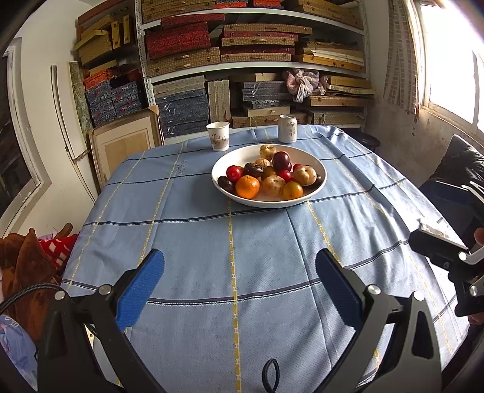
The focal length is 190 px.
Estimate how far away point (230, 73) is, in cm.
123.3
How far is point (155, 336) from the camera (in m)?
0.18
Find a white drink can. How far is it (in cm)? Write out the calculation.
Pixel: (287, 128)
Edges: (277, 128), (297, 129)
Size in pixels = √((297 - 277)² + (129 - 128)²) = 20 px
Real size ≈ 6.4 cm
Distance from the camera = focal length · real size / size in pixels = 190 · 6.4 / 20 = 60.8 cm
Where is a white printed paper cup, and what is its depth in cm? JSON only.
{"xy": [217, 136], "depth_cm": 54.5}
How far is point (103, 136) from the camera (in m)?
1.12
